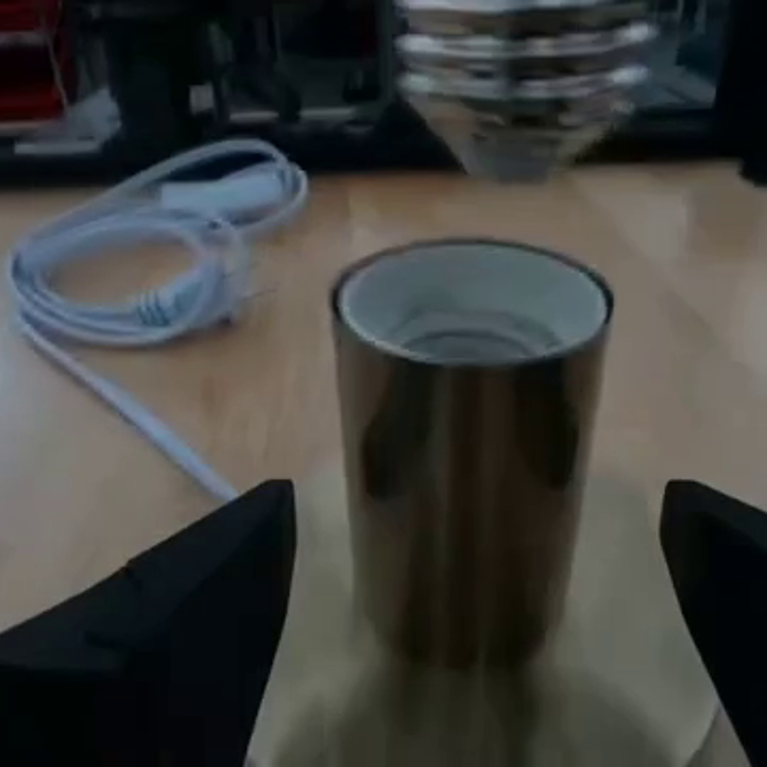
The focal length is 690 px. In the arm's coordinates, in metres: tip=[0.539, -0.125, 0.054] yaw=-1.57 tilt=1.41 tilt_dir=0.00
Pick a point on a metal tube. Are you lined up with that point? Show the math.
Metal tube: at (471, 480)
Spot straight below the gripper: (478, 508)
Error right in the picture: about -0.001 m
Error up in the picture: about 0.000 m
Picture right, in the arm's axes = (cos(yaw), sin(yaw)) = (cos(-1.57), sin(-1.57)) = (0.001, -1.000)
Picture up, in the arm's axes = (-sin(yaw), cos(yaw)) = (1.000, 0.001)
Move = error right * picture right + error up * picture up = -0.001 * (0.001, -1.000) + 0.000 * (1.000, 0.001) = (0.000, 0.001) m
Goal = tip + move = (0.539, -0.125) + (0.000, 0.001) = (0.539, -0.124) m
Distance to move = sqrt(0.000^2 + 0.001^2) = 0.001 m
Lined up (within 0.02 m)? 0.001 < 0.02, so yes
